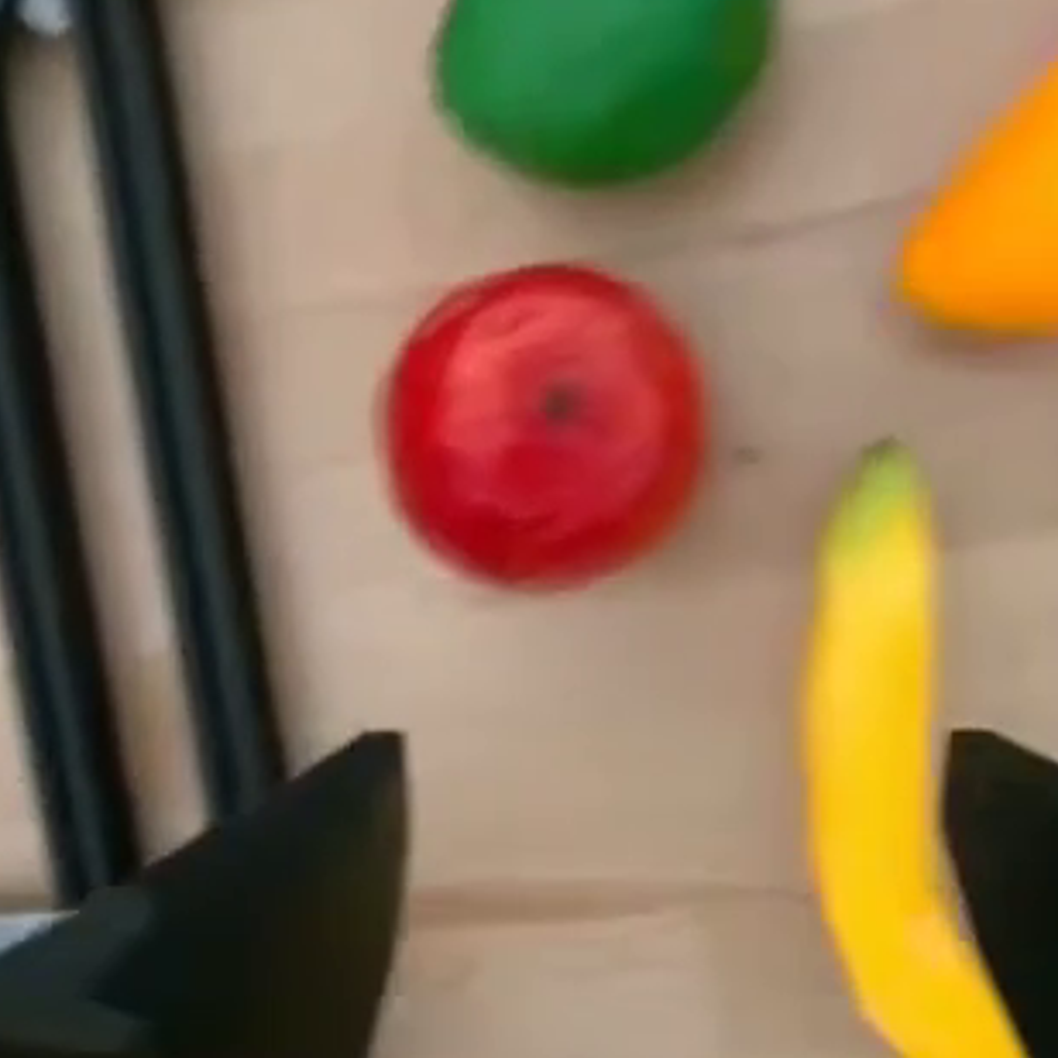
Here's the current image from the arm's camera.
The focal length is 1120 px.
Wider than 10 centimetres? I mean the red apple at (547, 393). Write 1 for yes and 0 for no.
=> 0
Tell me the distance from the camera to the red apple at (547, 393). Report lengths in centimetres.
=> 24.1 centimetres
